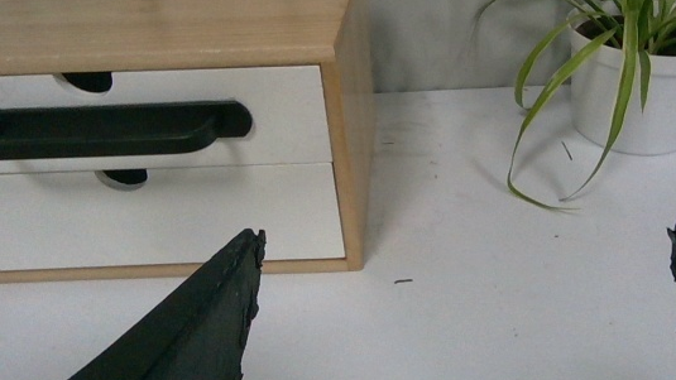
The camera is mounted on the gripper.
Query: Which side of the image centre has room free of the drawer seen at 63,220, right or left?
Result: right
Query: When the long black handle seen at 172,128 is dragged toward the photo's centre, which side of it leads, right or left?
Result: right
